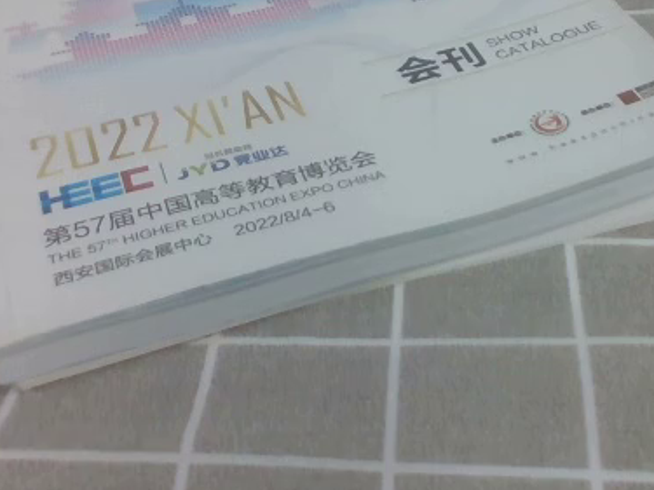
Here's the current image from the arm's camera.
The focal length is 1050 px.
Q1. The spot at pixel x=196, y=156 and the spot at pixel x=67, y=455: which one is nearer to the camera?
A1. spot at pixel x=67, y=455

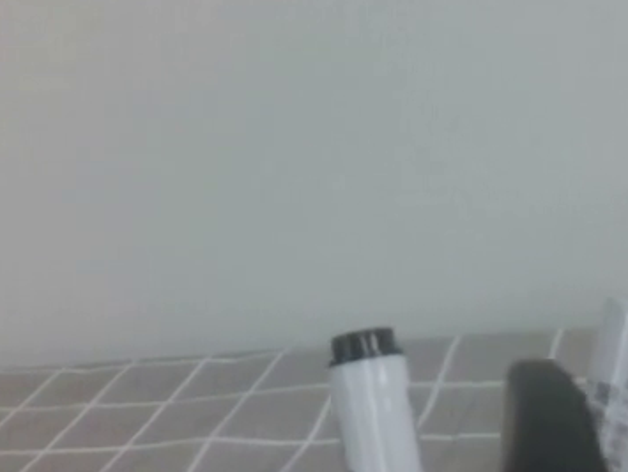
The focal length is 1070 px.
Q2. The spot at pixel x=103, y=258 and the spot at pixel x=432, y=126: which one is nearer to the camera?
A2. spot at pixel x=432, y=126

